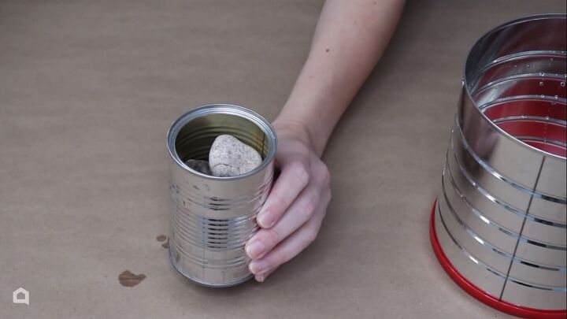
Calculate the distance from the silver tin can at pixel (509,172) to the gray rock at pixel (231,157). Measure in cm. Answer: 18.5
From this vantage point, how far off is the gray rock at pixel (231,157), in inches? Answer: 32.6
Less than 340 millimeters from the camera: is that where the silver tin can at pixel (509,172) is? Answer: Nope.
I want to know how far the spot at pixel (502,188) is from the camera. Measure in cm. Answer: 83.6
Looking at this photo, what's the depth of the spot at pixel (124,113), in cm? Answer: 104.2
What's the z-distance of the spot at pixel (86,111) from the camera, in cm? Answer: 104.1
